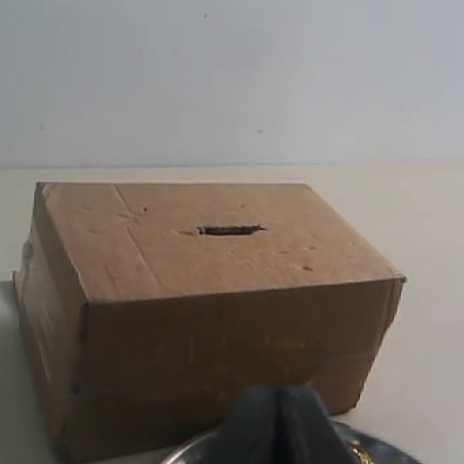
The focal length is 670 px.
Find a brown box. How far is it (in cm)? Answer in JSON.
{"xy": [167, 297], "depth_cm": 32.9}
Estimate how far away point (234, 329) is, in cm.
36.0
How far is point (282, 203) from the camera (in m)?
0.461
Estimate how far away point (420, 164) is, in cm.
92.9
